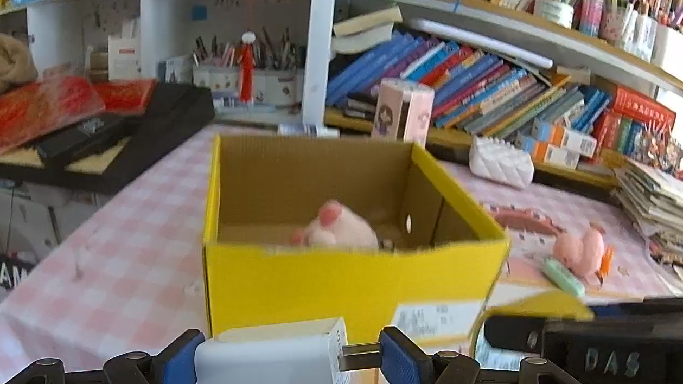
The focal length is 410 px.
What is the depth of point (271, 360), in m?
0.120
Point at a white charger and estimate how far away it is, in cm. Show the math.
Pixel: (274, 371)
Opposite edges: (195, 365), (338, 362)
Apparent size = sqrt((338 - 195)^2 + (365 - 362)^2) = 143 px
Physical size: about 4.5 cm
Depth = focal length * physical size / apparent size = 410 * 4.5 / 143 = 12.9 cm
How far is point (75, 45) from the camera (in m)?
1.024
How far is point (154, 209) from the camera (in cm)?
51.0
